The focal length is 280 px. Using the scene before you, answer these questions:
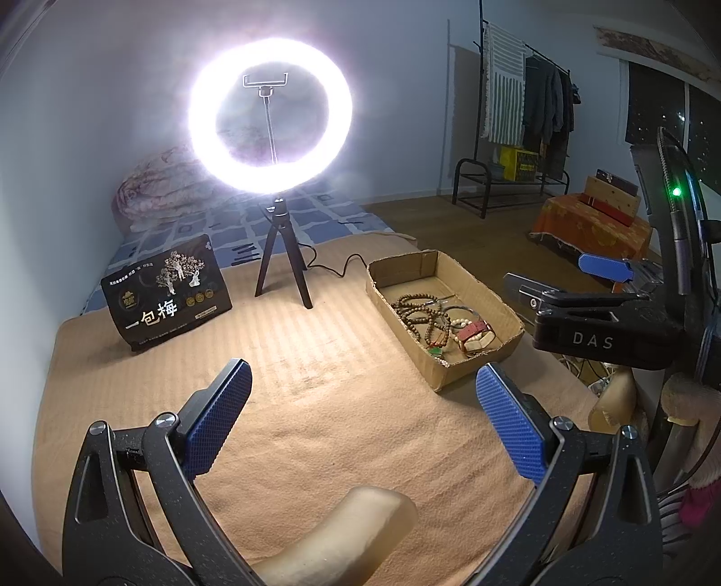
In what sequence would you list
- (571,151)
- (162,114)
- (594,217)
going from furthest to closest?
1. (571,151)
2. (594,217)
3. (162,114)

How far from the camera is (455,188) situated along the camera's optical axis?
6.405ft

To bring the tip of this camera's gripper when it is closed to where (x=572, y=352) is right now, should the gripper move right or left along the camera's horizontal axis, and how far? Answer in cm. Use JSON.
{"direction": "right", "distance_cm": 10.2}

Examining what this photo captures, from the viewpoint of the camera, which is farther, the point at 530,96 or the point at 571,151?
the point at 571,151

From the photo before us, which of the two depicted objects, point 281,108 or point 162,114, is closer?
point 281,108

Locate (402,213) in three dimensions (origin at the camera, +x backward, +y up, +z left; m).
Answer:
(-1.840, 0.480, -0.280)

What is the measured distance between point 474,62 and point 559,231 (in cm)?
158.9

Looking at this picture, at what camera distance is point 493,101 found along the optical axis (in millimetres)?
1467

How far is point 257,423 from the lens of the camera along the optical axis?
31.0 cm

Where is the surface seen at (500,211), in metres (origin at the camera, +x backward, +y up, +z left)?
(-1.928, 0.568, -1.092)

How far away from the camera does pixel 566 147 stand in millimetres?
1724

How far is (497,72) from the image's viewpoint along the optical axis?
1342mm

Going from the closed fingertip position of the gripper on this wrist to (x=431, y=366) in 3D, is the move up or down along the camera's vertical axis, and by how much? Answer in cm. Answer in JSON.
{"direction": "down", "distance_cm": 7.2}

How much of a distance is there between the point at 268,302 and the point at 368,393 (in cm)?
27.8

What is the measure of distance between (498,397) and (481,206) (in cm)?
213.8

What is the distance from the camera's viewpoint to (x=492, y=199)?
2139mm

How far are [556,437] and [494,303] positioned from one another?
1.356ft

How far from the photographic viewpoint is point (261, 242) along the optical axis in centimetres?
77.3

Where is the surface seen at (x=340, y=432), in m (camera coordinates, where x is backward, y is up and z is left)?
(-0.308, -0.183, 0.026)

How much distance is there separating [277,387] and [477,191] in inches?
98.10

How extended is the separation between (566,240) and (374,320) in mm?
1474

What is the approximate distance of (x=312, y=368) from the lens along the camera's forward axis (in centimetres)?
39.3

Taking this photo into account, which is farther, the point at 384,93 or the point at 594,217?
the point at 384,93

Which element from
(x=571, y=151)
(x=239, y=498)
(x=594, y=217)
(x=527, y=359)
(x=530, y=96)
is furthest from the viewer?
(x=571, y=151)

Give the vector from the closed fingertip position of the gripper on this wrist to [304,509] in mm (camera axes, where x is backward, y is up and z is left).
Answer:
(-92, -209, 61)

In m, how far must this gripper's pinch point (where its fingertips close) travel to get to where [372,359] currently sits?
0.29

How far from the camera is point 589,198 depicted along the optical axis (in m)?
1.30
